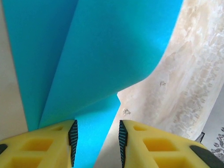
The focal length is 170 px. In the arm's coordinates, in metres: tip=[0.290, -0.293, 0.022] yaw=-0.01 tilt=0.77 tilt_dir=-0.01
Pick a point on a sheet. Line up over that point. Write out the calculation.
Sheet: at (125, 36)
Going straight down, the gripper lands at: (90, 121)
Error right in the image ≈ 0.006 m
Error up in the image ≈ 0.052 m
Image right, in the arm's axes = (cos(yaw), sin(yaw)) = (cos(-0.01), sin(-0.01)) = (1.000, -0.010)
Image up, in the arm's axes = (-sin(yaw), cos(yaw)) = (0.010, 1.000)
Move = error right × image right + error up × image up = 0.006 × (1.000, -0.010) + 0.052 × (0.010, 1.000) = (0.007, 0.052) m
Goal = tip + move = (0.290, -0.293) + (0.007, 0.052) = (0.297, -0.241) m
Length of the move = √(0.007² + 0.052²) = 0.052 m
Lined up already (within 0.02 m)? 0.052 ≥ 0.02, so no
